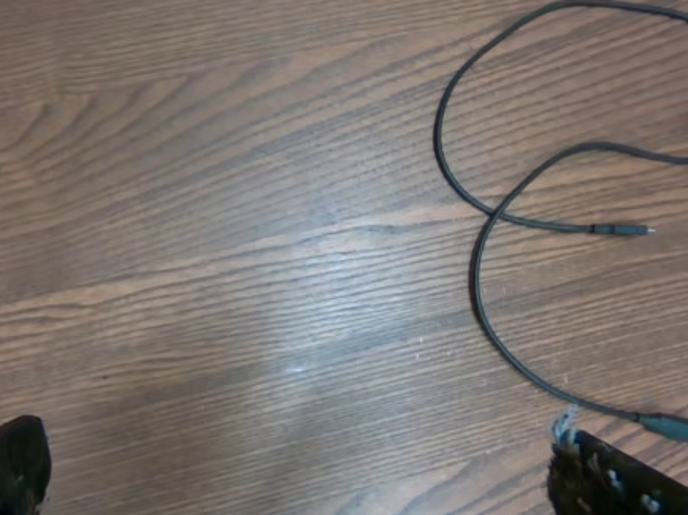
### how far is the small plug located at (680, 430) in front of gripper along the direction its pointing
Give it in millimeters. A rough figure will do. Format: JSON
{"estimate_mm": 176}

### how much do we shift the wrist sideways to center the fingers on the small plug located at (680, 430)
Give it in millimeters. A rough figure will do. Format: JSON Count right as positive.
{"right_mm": 238}

